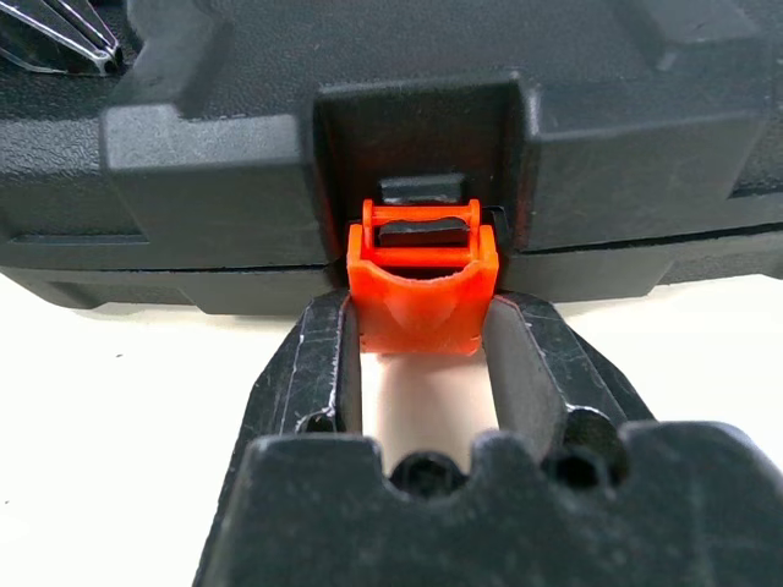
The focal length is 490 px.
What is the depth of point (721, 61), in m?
0.076
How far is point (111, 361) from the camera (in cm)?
12.1
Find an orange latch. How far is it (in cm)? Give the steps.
Pixel: (409, 314)
Opposite edges: (349, 276), (496, 276)
Size in the image = 496 - 349 = 147 px
Physical size ≈ 2.8 cm
Depth = focal length · physical size / size in the image = 490 · 2.8 / 147 = 9.3 cm
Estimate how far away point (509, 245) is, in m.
0.096
